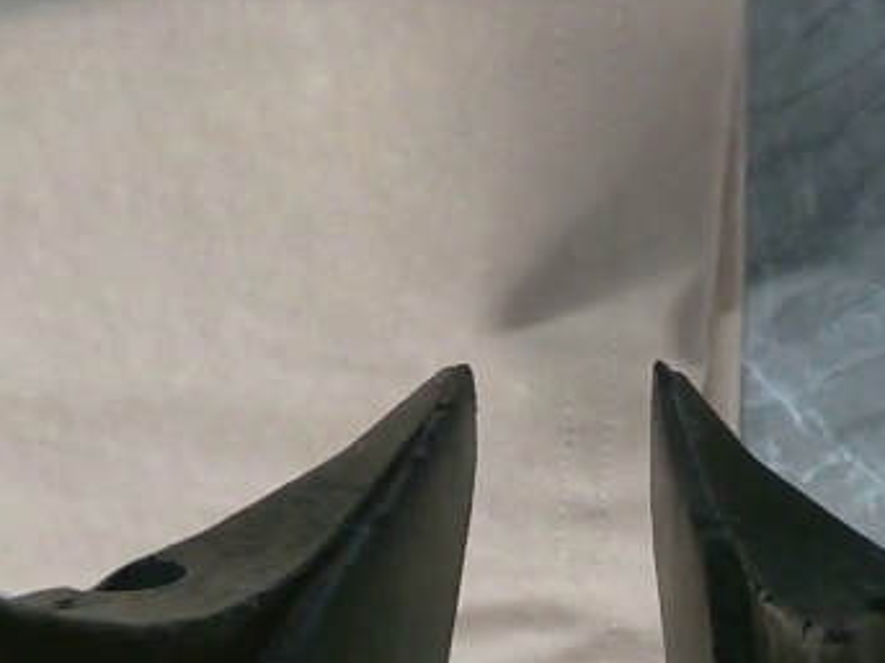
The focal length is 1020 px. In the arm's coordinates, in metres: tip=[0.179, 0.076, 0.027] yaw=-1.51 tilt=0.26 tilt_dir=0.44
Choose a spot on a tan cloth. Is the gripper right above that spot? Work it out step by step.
Tan cloth: pixel (107, 248)
Where the gripper would land: (575, 316)
Error right in the image ≈ -0.078 m
Error up in the image ≈ 0.009 m
Image right, in the arm's axes = (cos(yaw), sin(yaw)) = (cos(-1.51), sin(-1.51)) = (0.061, -0.998)
Image up, in the arm's axes = (-sin(yaw), cos(yaw)) = (0.998, 0.061)
Move = error right · image right + error up · image up = -0.078 · (0.061, -0.998) + 0.009 · (0.998, 0.061) = (0.004, 0.078) m
Goal = tip + move = (0.179, 0.076) + (0.004, 0.078) = (0.183, 0.154) m
Length of the move = √(0.004² + 0.078²) = 0.078 m
Lined up (within 0.02 m)? 0.078 ≥ 0.02, so no
